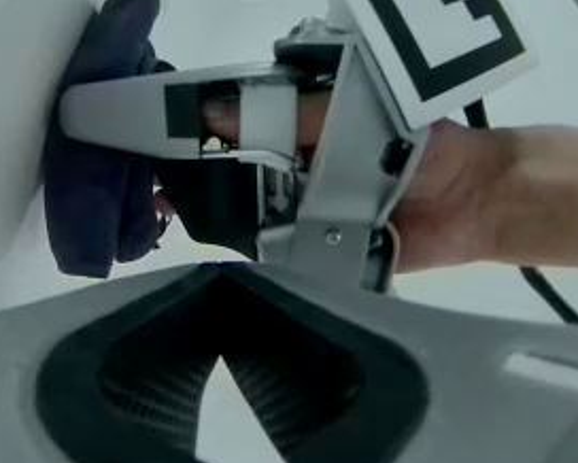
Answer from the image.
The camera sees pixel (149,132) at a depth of 108 mm.
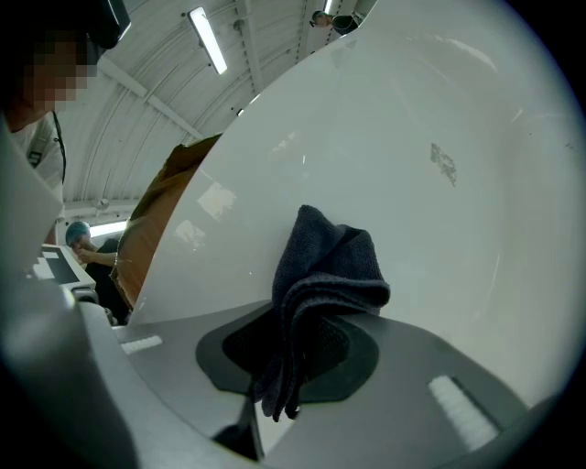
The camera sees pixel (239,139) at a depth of 119 mm.
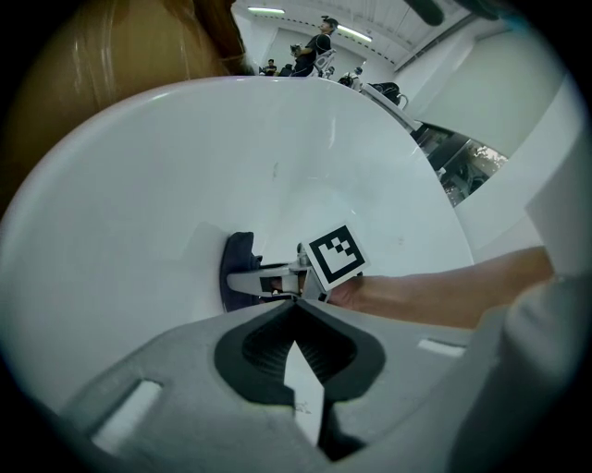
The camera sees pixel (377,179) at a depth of 703 mm.
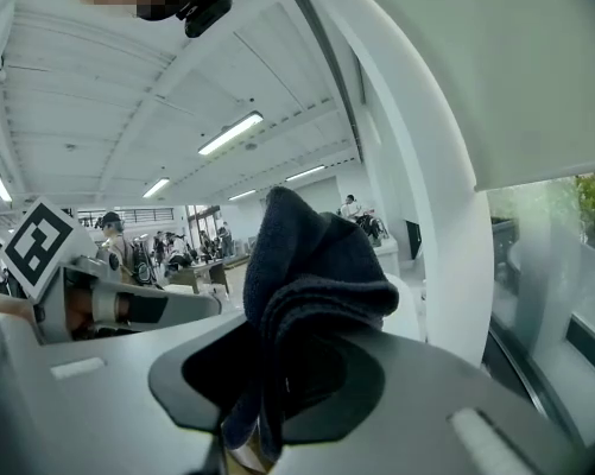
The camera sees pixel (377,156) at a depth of 2091 mm.
